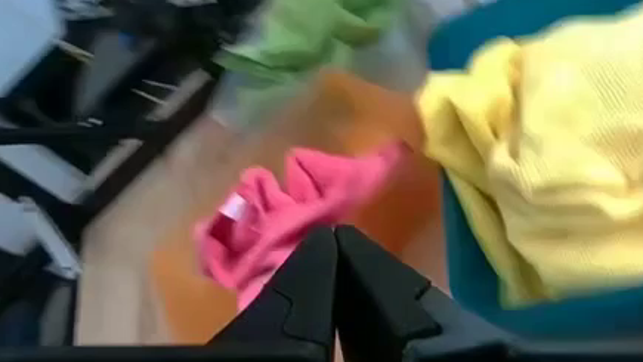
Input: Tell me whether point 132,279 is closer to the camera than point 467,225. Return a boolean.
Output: false
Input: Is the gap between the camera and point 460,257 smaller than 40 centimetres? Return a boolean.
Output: true
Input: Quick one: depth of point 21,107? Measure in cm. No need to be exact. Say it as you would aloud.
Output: three hundred twenty-two centimetres
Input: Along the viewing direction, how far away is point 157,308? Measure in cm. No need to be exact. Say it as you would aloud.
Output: fifty-two centimetres
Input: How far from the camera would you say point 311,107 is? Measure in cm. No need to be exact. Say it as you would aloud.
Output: forty-nine centimetres
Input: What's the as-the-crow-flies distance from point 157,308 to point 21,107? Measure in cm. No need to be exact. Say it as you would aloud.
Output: three hundred thirty-eight centimetres
